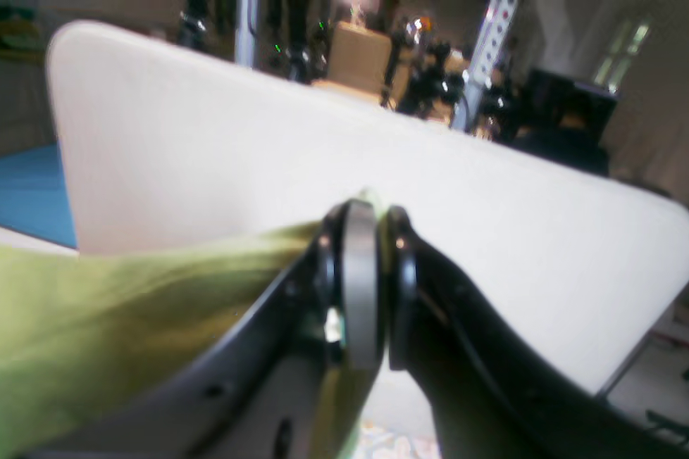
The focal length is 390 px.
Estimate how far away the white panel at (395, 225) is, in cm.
43.3
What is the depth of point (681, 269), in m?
0.39
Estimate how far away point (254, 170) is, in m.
0.42
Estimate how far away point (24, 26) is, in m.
1.24
